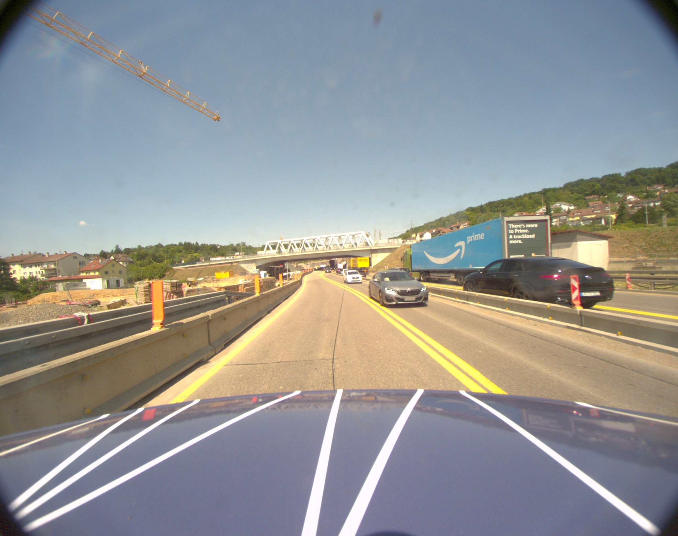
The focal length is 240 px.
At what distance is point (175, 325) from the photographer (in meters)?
4.63

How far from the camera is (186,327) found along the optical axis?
497 centimetres

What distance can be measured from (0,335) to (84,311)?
181 inches

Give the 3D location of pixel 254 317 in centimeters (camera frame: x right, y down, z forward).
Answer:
(-282, 153, 786)

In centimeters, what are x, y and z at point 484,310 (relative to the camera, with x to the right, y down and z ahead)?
(477, 133, 787)

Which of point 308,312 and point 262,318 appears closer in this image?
point 262,318

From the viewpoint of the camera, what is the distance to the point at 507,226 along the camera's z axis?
1238 centimetres

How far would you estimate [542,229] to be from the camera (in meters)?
12.1

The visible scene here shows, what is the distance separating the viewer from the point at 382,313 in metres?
8.62

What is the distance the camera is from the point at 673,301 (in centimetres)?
832

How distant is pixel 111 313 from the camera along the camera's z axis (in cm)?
1895

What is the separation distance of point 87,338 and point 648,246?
277 feet

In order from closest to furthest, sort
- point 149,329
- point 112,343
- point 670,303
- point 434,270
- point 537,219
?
point 112,343
point 149,329
point 670,303
point 537,219
point 434,270

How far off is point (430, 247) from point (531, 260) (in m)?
9.67

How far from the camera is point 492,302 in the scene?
746cm

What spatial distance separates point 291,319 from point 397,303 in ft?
15.1

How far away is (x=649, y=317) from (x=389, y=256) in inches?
2794

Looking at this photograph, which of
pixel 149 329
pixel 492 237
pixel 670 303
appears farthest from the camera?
pixel 492 237

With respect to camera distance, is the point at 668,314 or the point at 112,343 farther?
the point at 668,314

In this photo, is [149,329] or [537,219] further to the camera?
[537,219]

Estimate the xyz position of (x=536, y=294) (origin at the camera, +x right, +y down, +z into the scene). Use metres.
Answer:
(5.82, 0.71, 7.08)

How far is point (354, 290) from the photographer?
18198mm

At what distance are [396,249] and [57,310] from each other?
72822 millimetres
